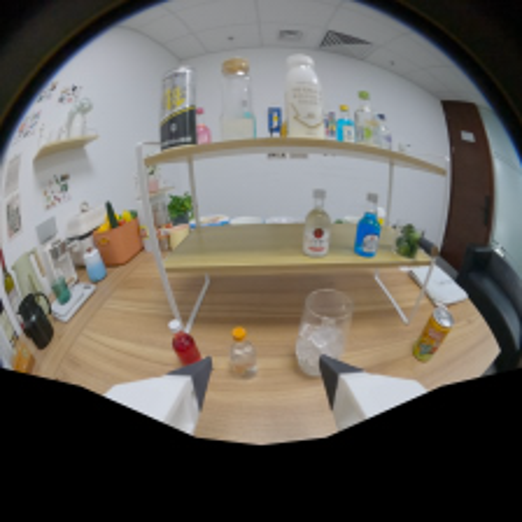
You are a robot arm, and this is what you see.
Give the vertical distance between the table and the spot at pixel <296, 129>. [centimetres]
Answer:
34.2 centimeters.
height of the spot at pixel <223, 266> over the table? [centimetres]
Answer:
15.8 centimeters.
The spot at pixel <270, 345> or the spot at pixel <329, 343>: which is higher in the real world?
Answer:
The spot at pixel <329, 343>.
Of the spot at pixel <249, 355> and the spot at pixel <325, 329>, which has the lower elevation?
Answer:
The spot at pixel <249, 355>.
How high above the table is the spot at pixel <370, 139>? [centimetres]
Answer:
34.0 centimeters.
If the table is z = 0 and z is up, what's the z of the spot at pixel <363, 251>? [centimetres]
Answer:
16.8 centimeters.
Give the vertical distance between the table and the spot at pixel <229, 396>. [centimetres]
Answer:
0.0 centimeters.
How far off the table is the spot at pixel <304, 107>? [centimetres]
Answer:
37.5 centimeters.
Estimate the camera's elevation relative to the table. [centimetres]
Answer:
29.7 centimeters.
